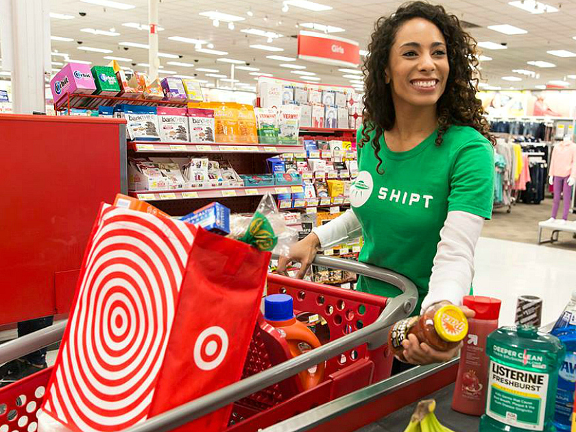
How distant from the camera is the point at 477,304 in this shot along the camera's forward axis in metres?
1.03

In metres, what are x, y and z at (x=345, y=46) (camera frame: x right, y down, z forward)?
(1.08, -3.18, 11.12)

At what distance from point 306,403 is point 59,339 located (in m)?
0.54

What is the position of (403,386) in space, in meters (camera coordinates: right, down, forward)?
(0.21, 0.31, 1.06)

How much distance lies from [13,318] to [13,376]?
2.95ft

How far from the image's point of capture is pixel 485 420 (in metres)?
0.93

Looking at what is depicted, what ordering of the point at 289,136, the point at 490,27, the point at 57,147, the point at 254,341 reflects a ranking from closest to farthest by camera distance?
the point at 254,341 < the point at 57,147 < the point at 289,136 < the point at 490,27

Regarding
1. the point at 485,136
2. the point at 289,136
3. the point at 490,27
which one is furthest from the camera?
the point at 490,27

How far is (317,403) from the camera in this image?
1.17 m

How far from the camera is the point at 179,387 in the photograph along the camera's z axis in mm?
912

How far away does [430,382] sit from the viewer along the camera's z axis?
113 centimetres

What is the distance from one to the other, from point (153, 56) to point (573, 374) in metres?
6.07

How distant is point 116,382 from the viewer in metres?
0.99

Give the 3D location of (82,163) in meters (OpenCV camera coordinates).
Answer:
(-1.02, -0.26, 3.05)

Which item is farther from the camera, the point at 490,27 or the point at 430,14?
the point at 490,27

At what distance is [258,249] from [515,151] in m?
11.6

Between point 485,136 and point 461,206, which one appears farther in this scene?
point 485,136

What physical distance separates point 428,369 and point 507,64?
20545 millimetres

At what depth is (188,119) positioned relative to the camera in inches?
153

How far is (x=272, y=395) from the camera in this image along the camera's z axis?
4.18 feet

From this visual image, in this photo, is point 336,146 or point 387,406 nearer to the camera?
point 387,406

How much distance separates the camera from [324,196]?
16.9ft

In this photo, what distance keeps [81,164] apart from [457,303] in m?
2.39
